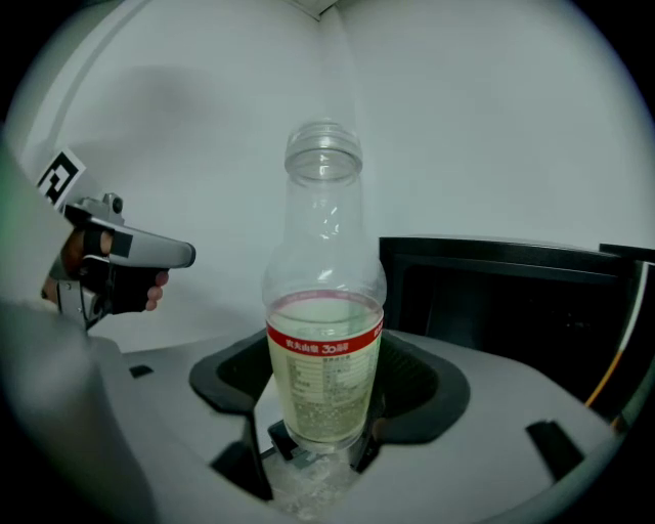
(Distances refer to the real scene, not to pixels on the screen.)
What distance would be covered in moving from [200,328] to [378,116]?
2.960 feet

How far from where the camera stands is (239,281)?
1.275 feet

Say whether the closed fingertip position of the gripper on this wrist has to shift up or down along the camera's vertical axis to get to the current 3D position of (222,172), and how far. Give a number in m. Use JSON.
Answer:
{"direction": "up", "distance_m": 0.271}

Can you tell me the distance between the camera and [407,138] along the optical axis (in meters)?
0.414

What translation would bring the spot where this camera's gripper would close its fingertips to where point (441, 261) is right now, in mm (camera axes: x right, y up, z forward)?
(137, 48, 46)

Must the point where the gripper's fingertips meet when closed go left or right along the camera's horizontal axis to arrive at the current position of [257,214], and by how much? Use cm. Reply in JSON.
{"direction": "left", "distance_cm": 19.0}

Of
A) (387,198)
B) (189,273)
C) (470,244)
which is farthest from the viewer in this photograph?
(387,198)

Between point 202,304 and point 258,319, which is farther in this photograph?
point 258,319

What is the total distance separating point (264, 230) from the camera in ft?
1.410

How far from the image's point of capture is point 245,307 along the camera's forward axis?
1.312 ft

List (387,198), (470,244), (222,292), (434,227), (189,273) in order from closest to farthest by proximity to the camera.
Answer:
(470,244), (189,273), (222,292), (434,227), (387,198)

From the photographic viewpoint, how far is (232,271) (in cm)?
37.2

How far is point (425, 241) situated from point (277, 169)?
0.463 meters

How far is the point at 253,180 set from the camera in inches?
15.32

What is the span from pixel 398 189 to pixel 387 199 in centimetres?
5.1

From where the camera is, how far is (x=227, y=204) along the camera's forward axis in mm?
348

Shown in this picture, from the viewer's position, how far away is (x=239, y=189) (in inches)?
14.39

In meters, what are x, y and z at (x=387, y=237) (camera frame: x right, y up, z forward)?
(0.080, 0.025, 0.196)

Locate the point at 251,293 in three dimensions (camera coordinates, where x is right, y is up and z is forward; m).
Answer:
(-0.217, -0.105, 0.413)

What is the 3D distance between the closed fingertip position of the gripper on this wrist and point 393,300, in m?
0.133

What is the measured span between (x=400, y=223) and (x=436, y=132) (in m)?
0.329

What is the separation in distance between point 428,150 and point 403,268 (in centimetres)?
46.2

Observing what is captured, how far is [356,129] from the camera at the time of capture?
1.621ft

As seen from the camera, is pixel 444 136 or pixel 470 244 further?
pixel 444 136

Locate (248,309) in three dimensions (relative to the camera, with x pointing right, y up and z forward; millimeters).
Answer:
(-228, -153, 407)

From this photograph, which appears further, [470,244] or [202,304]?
[202,304]

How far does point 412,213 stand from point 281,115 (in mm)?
560
